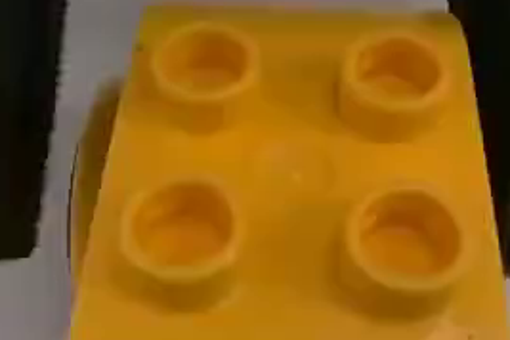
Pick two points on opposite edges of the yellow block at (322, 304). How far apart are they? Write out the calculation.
Real size ≈ 3.1 cm
Endpoints: (77, 304), (505, 304)
Apparent size = 505 − 77 = 428 px
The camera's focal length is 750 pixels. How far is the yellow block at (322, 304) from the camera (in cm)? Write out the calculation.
Depth = focal length × real size / apparent size = 750 × 3.1 / 428 = 5.4 cm
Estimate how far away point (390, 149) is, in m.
0.063
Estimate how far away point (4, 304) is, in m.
0.116
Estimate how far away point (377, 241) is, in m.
0.057
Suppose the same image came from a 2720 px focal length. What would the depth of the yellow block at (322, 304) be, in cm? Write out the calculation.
Depth = focal length × real size / apparent size = 2720 × 3.1 / 428 = 19.7 cm
